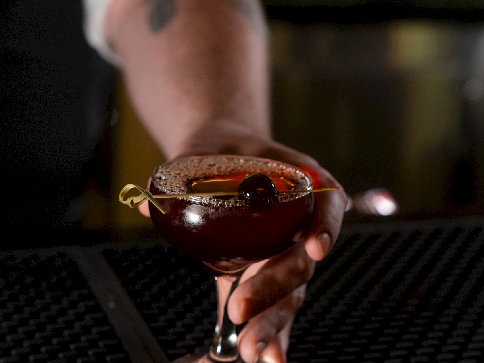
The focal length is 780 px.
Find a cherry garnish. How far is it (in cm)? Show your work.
Location: (258, 190)
Endpoints: (238, 184), (278, 196)
Span in the image = √((278 − 238)² + (196 − 184)²) = 42 px
Physical span ≈ 2.1 cm
Depth = focal length × physical span ÷ span in the image = 780 × 2.1 ÷ 42 = 39.0 cm
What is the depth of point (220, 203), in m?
0.404
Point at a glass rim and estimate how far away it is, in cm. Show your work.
Location: (228, 169)
Endpoints: (151, 174), (311, 177)
Span in the image = √((311 − 151)² + (177 − 174)²) = 160 px
Physical span ≈ 9.7 cm
Depth = focal length × physical span ÷ span in the image = 780 × 9.7 ÷ 160 = 47.3 cm
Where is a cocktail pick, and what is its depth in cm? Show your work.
Location: (152, 197)
Endpoints: (119, 197), (338, 188)
Span in the image = √((338 − 119)² + (197 − 188)²) = 219 px
Physical span ≈ 11.5 cm
Depth = focal length × physical span ÷ span in the image = 780 × 11.5 ÷ 219 = 41.0 cm
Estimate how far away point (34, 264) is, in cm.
52.1
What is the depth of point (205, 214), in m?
0.405
